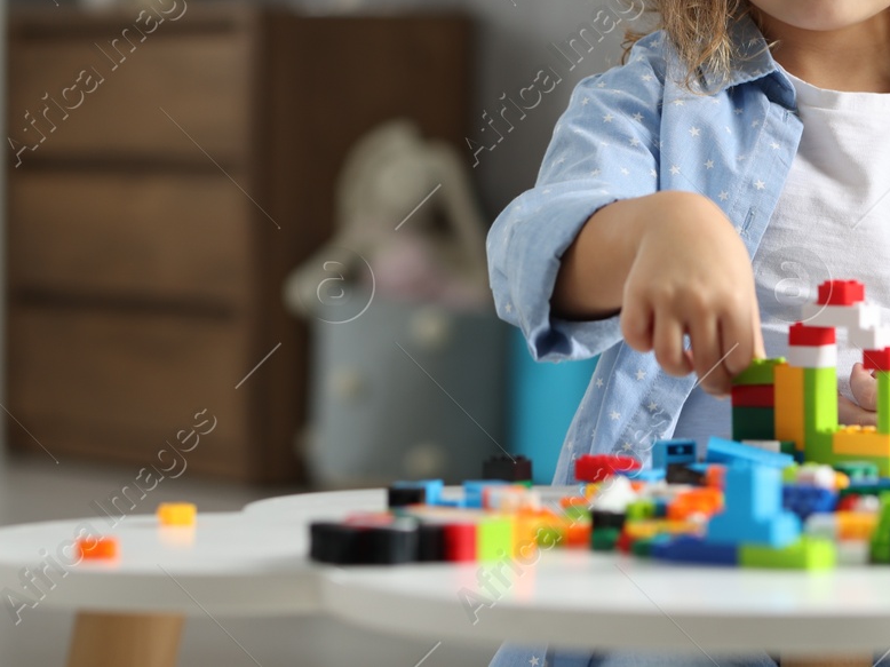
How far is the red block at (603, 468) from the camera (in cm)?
234.9
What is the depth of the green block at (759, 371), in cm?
232.8
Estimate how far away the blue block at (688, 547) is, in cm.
217.3
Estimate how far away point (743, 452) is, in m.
2.286
